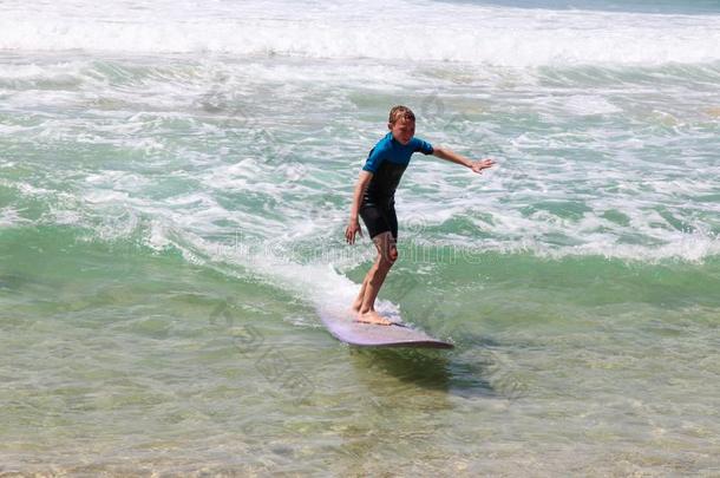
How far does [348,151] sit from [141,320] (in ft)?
42.3

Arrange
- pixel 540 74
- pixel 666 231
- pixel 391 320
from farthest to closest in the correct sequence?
pixel 540 74 → pixel 666 231 → pixel 391 320

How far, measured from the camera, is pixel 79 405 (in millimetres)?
11961

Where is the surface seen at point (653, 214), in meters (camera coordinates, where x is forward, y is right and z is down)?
(22.55, 3.26, -0.28)

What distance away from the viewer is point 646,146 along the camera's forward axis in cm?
3008

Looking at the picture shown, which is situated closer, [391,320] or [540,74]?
[391,320]

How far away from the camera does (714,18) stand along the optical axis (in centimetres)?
6919

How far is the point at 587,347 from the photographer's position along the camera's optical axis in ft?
48.8

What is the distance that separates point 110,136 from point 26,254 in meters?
9.62

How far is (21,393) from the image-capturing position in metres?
12.2

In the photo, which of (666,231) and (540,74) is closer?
(666,231)

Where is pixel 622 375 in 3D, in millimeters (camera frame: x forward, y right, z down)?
(13719, 1774, 925)

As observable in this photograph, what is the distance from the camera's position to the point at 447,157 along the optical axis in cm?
1481

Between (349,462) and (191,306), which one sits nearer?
(349,462)

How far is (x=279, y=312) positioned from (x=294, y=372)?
2.64 meters

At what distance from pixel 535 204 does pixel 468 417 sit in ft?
36.1

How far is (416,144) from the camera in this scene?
14.6 meters

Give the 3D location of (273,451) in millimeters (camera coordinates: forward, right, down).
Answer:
(10914, -466, 1142)

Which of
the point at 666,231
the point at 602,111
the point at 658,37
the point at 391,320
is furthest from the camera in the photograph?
the point at 658,37

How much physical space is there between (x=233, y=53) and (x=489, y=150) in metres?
18.2

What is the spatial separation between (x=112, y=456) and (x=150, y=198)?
11.7 meters

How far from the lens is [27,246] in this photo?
60.4ft

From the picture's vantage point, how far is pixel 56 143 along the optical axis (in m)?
26.2
